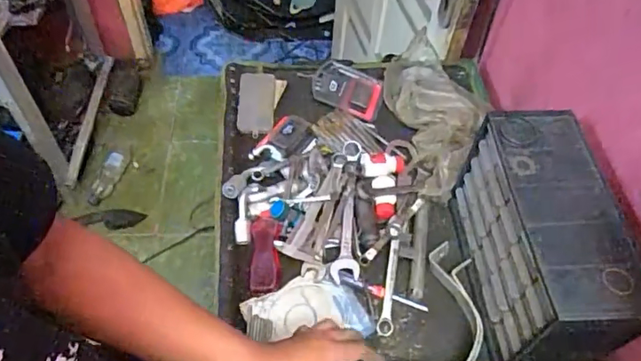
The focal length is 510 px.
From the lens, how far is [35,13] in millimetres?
1526

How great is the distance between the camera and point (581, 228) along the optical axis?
1.982ft

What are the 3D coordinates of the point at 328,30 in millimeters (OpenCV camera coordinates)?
(33, -611, 2082)

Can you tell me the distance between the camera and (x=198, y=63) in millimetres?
2117

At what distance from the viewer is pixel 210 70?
2152 mm

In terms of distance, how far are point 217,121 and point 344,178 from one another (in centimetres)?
118.6

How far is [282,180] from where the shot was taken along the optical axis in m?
0.842

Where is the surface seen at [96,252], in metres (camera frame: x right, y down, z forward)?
(-0.210, 0.067, 0.467)

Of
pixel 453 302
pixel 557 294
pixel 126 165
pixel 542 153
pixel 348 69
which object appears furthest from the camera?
pixel 126 165

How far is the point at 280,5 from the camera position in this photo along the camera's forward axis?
2.068m

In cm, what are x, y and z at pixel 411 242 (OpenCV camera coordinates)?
(14.1, 9.6, 79.9)

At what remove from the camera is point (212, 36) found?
89.32 inches

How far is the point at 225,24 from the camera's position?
2221 millimetres

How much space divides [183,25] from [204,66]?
0.340 metres

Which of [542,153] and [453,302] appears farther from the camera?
[453,302]

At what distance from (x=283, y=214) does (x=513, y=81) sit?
1.618 ft

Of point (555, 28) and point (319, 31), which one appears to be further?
point (319, 31)

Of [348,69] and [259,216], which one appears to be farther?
[348,69]

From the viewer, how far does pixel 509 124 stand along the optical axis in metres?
0.685

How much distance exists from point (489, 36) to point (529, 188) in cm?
45.5

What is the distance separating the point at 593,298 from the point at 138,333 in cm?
47.1

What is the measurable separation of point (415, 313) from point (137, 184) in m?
1.278

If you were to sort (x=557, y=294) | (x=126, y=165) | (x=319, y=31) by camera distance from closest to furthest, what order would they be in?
(x=557, y=294) < (x=126, y=165) < (x=319, y=31)
